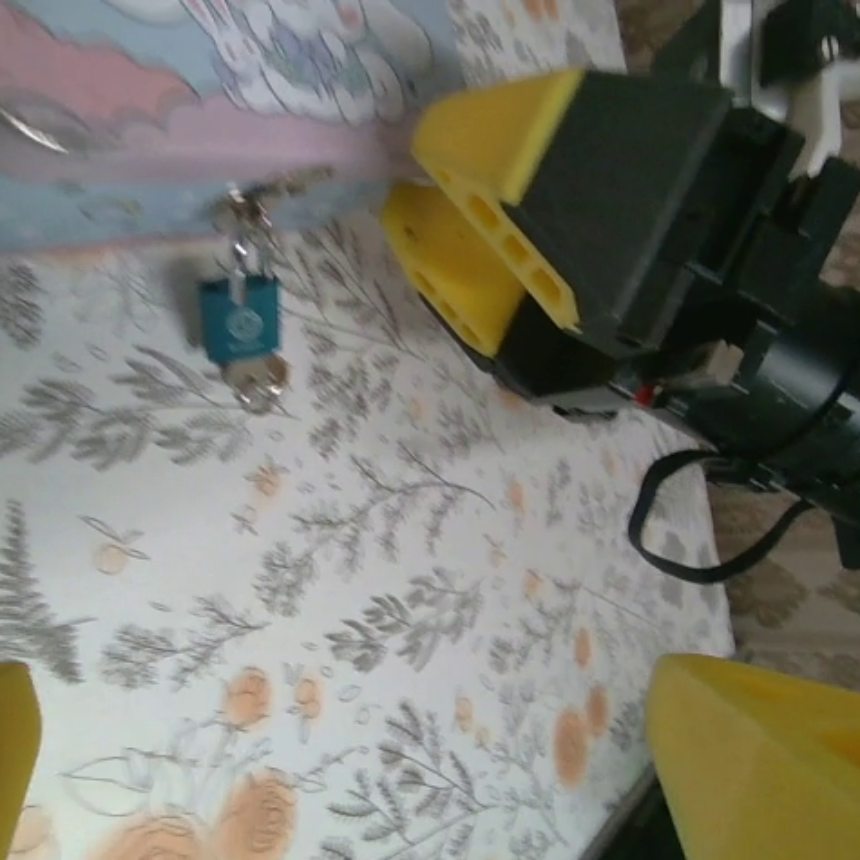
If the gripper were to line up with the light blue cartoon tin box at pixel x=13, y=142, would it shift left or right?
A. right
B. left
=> B
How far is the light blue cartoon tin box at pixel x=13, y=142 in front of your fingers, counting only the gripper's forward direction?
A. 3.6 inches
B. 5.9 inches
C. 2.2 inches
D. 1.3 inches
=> C
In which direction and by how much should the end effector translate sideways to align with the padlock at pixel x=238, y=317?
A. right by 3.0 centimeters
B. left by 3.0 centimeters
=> B
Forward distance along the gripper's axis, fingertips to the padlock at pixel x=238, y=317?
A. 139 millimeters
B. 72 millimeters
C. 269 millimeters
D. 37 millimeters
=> A
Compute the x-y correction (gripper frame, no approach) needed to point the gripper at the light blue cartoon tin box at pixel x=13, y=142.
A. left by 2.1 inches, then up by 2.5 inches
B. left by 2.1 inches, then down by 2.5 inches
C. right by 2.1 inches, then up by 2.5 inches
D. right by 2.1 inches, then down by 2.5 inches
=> A
